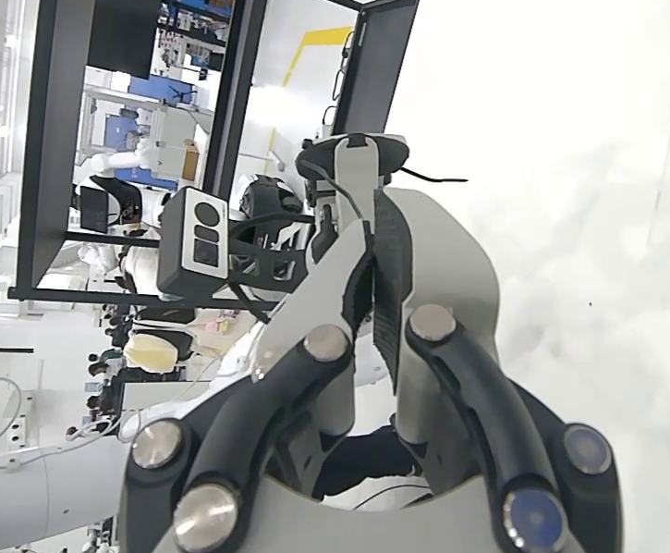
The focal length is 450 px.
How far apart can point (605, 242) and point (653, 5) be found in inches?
6.57

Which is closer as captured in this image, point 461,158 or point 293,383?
point 293,383

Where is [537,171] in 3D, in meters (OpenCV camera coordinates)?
(0.163, -0.079, 0.341)

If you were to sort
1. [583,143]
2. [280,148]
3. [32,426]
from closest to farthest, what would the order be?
1. [583,143]
2. [280,148]
3. [32,426]

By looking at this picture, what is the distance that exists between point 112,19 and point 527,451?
4.43m

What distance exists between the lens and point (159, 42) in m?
3.78

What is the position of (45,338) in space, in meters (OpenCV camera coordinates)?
(-2.689, 0.583, 4.616)

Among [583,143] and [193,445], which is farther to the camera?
[583,143]

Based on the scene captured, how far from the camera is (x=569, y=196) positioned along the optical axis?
313 millimetres

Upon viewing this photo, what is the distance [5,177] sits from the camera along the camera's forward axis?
524.7 cm

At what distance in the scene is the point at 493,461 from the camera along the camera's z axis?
6.8 cm

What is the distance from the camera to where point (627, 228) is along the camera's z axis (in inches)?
10.67

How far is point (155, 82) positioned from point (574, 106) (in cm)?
436.4

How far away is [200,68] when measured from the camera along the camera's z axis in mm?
3868

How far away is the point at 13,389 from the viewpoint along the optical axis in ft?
15.19

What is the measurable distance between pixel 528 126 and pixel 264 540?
36.7 cm

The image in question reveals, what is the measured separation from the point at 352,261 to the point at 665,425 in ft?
0.82

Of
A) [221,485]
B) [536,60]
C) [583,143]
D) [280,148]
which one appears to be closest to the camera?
[221,485]

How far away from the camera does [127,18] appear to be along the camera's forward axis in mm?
3529

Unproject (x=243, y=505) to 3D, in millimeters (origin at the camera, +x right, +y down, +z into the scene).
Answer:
(-12, 31, 68)

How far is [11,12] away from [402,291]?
6.16 metres

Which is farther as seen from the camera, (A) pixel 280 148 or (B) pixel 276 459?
(A) pixel 280 148

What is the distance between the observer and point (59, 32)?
0.76 m
